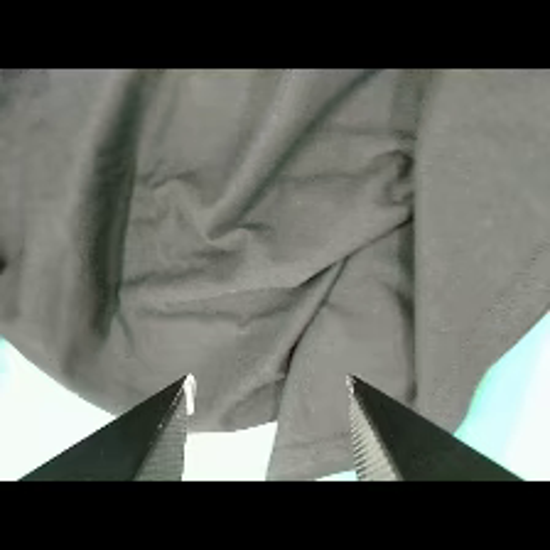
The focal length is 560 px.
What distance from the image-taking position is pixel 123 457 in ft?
0.37

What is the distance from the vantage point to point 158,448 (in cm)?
13.0

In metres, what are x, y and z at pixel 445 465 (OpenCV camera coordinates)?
(0.040, 0.031, 0.109)

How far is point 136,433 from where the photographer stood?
0.12 metres

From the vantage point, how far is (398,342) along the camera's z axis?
0.33 metres

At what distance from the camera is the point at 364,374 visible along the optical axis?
0.34 m

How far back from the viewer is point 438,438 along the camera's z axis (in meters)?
0.12

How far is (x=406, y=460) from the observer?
0.384ft

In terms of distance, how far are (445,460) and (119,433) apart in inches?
2.70

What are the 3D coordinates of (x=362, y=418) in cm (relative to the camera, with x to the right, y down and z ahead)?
(3.2, 3.0, 14.8)

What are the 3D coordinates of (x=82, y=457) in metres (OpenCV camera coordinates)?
(-0.031, 0.031, 0.113)

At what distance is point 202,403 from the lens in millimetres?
370

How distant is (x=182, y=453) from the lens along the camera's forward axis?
155 mm
